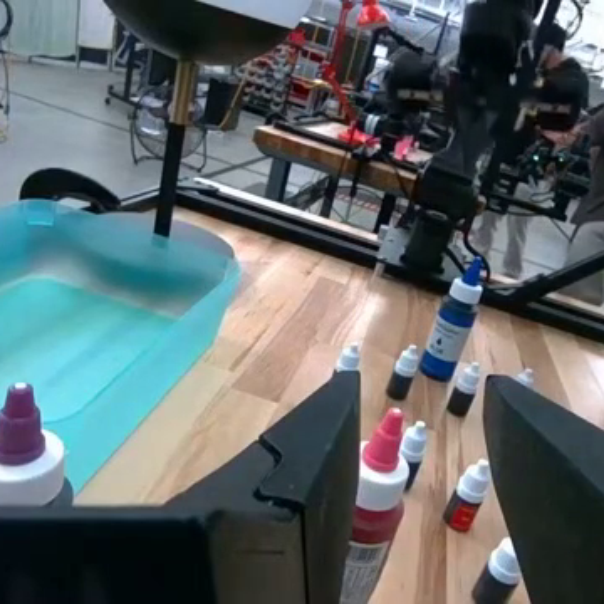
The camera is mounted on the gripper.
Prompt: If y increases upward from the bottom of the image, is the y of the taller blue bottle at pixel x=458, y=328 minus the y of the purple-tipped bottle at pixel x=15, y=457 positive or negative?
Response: Positive

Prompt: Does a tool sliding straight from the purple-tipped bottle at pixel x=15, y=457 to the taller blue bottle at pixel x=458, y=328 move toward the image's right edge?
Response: Yes

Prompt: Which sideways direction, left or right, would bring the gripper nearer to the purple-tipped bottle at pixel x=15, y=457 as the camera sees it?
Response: Left

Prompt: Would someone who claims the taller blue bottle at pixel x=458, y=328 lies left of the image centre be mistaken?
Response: Yes

